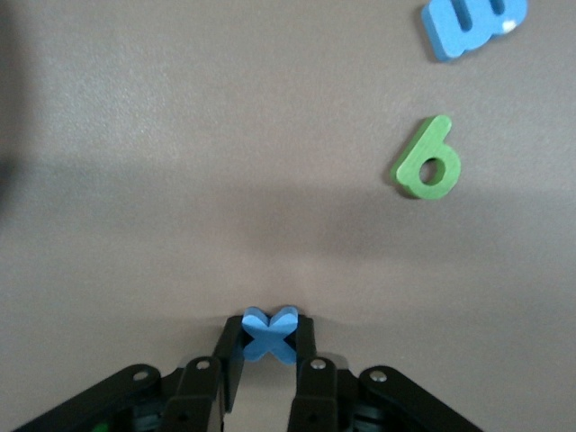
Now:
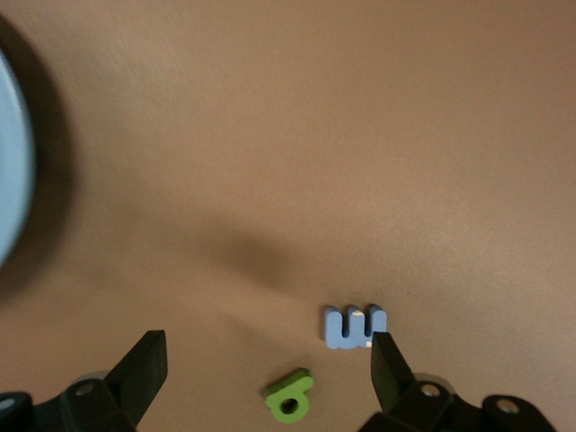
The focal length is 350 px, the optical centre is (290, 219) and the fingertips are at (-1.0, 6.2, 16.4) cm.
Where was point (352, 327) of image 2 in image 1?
[472, 9]
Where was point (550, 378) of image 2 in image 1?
out of view
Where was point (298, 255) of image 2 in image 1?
out of view
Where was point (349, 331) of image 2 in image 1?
[471, 18]
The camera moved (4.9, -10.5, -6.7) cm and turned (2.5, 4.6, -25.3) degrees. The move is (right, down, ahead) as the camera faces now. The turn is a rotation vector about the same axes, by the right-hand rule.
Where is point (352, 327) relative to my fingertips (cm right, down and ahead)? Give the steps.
In image 1: (472, 9)
Lens distortion: small
With the camera's turn undone = (472, 9) rotated by (-2.5, -4.6, 25.3) degrees = (499, 122)
Parallax in y = 122 - 327 = -205 px
Pixels from centre = 122 - 219 = -97 px
Depth = (focal length * move down - pixels from centre * move ahead) / parallax = (350 * (-10.5) - (-97) * (-6.7)) / (-205) = (-3675 - 649.9) / (-205) = -4324.9 / (-205) = 21.1 cm
Right of the camera = (x - centre x) * depth / focal length = (352 - 290) * 21.1 / 350 = 3.7 cm
Down from the camera = (y - centre y) * depth / focal length = (327 - 219) * 21.1 / 350 = 6.5 cm
From the fingertips = (right, down, depth) - fingertips = (3.7, 6.5, 21.1) - (-1.0, 6.2, 16.4) = (4.7, 0.3, 4.7) cm
Between the fingers? no
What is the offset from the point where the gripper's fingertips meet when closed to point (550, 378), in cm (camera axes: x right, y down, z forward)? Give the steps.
In image 1: out of view, so can't triangulate
Depth ≈ 23.3 cm
Right of the camera ≈ 17.5 cm
Down from the camera ≈ 10.7 cm
From the fingertips = (right, down, depth) - fingertips = (17.5, 10.7, 23.3) - (-1.0, 6.2, 16.4) = (18.5, 4.5, 6.9) cm
Between the fingers? no
